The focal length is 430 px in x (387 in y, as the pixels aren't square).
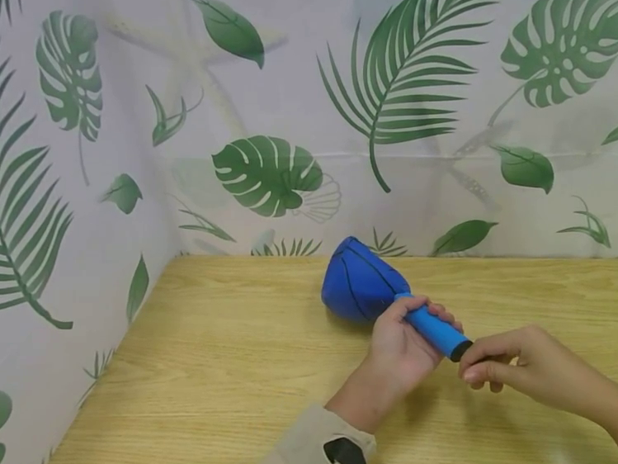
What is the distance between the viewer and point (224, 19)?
465 millimetres

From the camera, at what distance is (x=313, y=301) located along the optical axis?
633 mm

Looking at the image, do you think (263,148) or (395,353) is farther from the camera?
(263,148)

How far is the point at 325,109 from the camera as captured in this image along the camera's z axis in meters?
0.522

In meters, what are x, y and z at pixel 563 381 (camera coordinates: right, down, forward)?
(0.208, 0.136, 0.324)

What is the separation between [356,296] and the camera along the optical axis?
51.5cm

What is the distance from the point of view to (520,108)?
473mm

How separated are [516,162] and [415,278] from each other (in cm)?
23.6

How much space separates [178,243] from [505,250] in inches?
20.85

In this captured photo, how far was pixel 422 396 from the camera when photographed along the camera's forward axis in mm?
490

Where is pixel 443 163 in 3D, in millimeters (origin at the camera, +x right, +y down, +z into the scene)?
(177, -101, 544)

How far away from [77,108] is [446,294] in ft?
1.655

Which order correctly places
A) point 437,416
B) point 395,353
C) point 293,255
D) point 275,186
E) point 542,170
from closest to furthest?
point 395,353 < point 437,416 < point 542,170 < point 275,186 < point 293,255

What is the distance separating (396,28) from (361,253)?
0.286 metres

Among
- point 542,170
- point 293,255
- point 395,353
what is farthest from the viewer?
point 293,255

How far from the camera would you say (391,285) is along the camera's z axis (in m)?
0.515

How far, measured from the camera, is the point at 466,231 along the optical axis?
0.614 m

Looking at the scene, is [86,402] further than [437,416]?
Yes

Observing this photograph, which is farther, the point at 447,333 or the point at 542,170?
the point at 542,170

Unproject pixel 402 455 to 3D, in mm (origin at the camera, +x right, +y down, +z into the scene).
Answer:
(100, 264, 447)

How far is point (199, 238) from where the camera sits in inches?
28.68

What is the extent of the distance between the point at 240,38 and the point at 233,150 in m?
0.157

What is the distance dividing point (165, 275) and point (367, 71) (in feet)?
1.544
